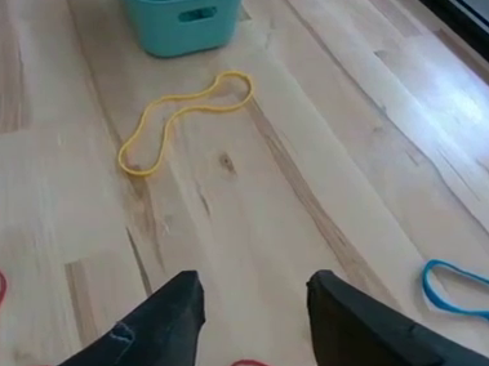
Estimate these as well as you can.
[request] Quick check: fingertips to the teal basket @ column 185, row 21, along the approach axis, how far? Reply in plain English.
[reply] The remaining forward travel before the fingers are even with the teal basket @ column 185, row 21 is 28.6 cm.
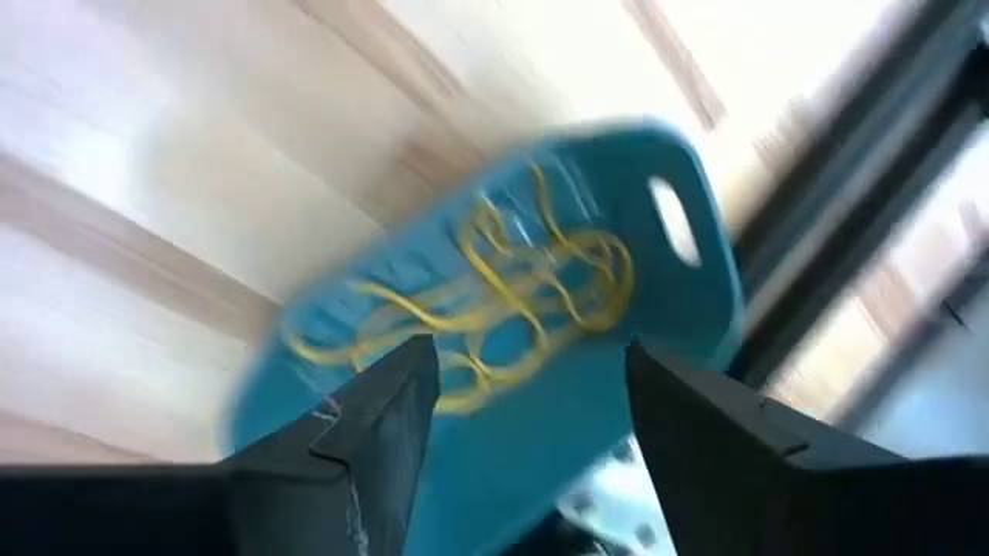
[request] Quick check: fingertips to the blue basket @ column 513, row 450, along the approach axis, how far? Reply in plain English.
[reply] The remaining forward travel before the fingers are even with the blue basket @ column 513, row 450 is 6.5 cm.
